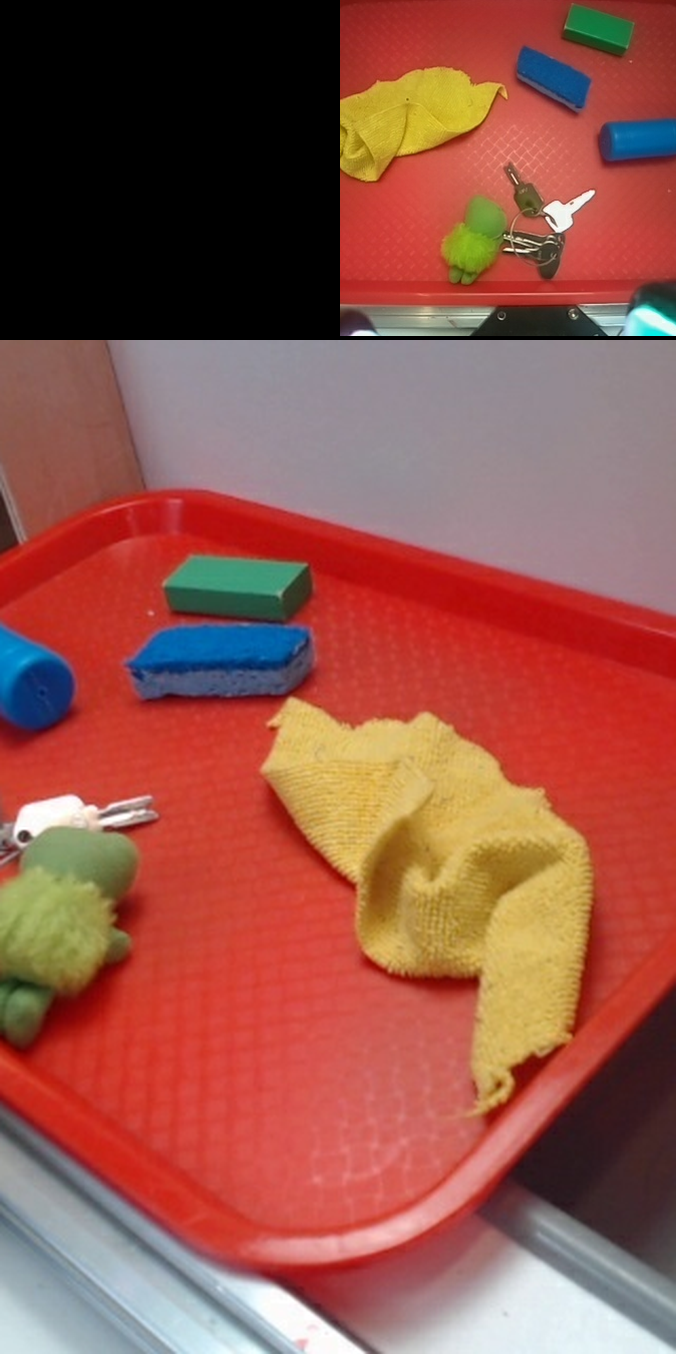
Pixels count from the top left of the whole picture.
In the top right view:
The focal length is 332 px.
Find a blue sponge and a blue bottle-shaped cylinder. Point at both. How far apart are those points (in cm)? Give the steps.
Blue sponge: at (554, 76), depth ~ 31.8 cm
Blue bottle-shaped cylinder: at (658, 138), depth ~ 30.3 cm
Difference across the image ~ 11.4 cm
Depth difference = 31.8 - 30.3 = 1.5 cm
Distance = sqrt(difference across the image**2 + depth difference**2) = sqrt(11.4**2 + 1.5**2) = 11.5 cm
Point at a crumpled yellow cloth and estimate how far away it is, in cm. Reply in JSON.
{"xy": [384, 125], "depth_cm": 30.4}
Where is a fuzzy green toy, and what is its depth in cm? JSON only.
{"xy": [474, 238], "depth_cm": 29.5}
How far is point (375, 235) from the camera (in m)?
0.318
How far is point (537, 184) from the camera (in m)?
0.324
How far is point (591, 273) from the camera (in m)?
0.318
